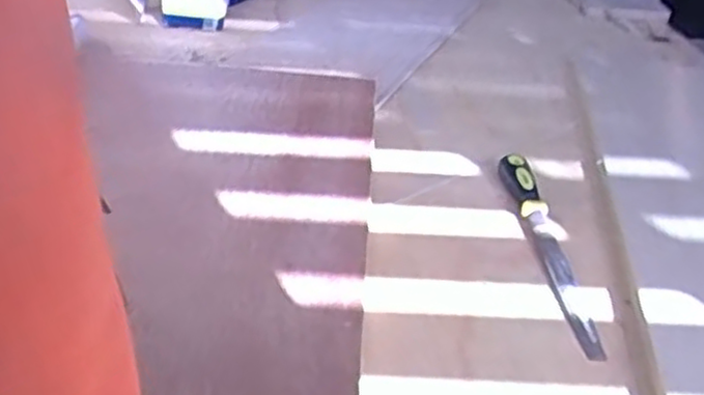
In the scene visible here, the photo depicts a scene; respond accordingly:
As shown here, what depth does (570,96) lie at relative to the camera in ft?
3.387

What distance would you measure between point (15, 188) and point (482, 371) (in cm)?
42.8

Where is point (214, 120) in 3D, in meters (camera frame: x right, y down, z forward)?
(-0.155, -0.086, 0.854)

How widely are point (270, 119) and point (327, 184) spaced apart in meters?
0.150

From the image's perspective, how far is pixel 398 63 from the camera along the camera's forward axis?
1.165 metres

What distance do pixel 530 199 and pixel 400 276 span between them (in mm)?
179

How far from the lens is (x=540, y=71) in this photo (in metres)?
1.131

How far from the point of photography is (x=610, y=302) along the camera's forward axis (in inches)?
26.07

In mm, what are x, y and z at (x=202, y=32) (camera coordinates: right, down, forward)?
(-234, -257, 1194)

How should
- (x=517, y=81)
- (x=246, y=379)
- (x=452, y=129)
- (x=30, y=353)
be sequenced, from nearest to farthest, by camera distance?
(x=30, y=353)
(x=246, y=379)
(x=452, y=129)
(x=517, y=81)

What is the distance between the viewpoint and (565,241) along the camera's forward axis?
0.769 meters

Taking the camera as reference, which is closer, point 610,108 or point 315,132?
point 315,132

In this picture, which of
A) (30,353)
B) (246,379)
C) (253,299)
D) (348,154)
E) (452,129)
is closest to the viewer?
(30,353)

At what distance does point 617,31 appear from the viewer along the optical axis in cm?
131.6

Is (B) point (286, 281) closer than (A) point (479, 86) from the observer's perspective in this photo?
Yes

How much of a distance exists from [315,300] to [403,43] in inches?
28.87

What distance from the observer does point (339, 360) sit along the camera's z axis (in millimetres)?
541

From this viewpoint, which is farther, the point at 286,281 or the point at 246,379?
the point at 286,281

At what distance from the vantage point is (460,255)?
714 mm

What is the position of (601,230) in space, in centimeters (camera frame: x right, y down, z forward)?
(24.3, 3.3, 75.6)

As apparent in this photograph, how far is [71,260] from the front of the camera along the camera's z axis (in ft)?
0.836

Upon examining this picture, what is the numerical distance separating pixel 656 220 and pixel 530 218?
11.7cm

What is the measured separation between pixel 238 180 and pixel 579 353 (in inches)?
13.80
